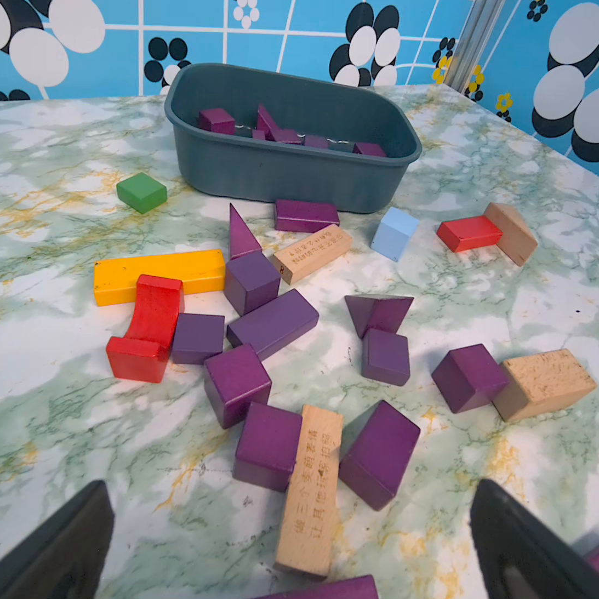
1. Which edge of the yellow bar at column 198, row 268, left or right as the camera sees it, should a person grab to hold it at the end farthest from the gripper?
Left.
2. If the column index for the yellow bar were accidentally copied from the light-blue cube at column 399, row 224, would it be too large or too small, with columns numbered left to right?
Too large.
